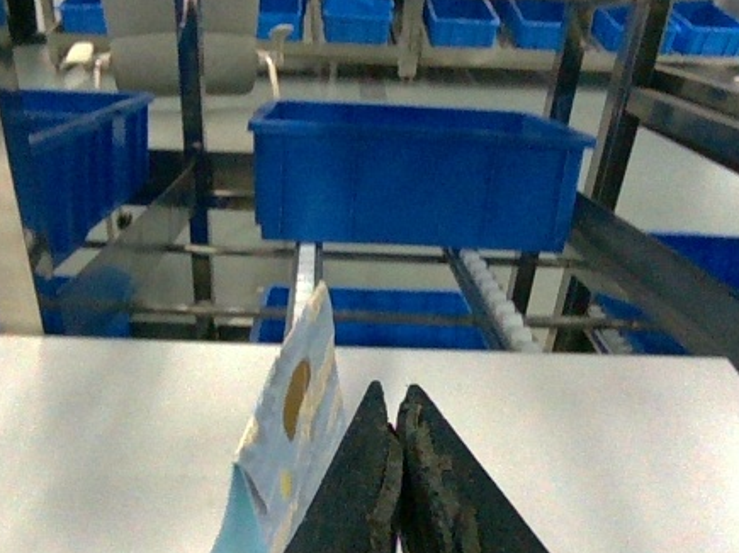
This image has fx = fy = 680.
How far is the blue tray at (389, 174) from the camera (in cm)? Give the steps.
Actual size ~ 44.3 cm
Edges: (255, 169), (574, 183)
Size in the image = sqrt((574 - 255)**2 + (183 - 169)**2) = 319 px
Distance from the camera = focal length * actual size / size in the image = 680 * 44.3 / 319 = 94.4 cm
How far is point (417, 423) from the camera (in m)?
0.088
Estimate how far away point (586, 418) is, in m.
0.490
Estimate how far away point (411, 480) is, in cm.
8.2
